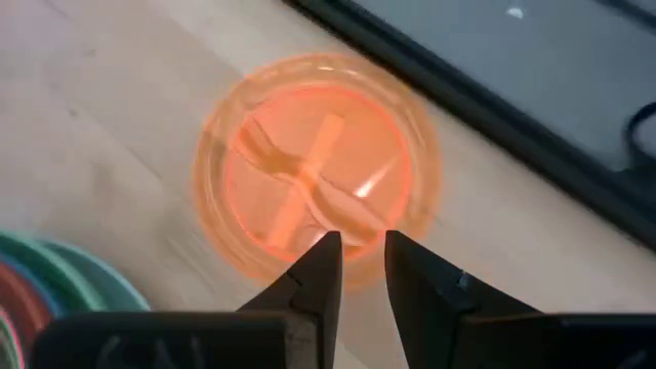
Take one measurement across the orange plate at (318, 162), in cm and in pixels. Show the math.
Physical span: about 16.4 cm
Edges: (196, 160), (437, 178)
Span in the image = sqrt((437 - 196)^2 + (178 - 160)^2) = 242 px
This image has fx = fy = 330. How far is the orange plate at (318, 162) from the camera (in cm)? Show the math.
Distance = focal length * physical span / span in the image = 330 * 16.4 / 242 = 22.4 cm
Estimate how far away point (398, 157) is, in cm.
22.0
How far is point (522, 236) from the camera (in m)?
0.209
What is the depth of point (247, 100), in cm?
23.5
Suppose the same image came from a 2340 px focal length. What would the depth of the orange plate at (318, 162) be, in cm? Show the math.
Distance = focal length * physical span / span in the image = 2340 * 16.4 / 242 = 158.6 cm
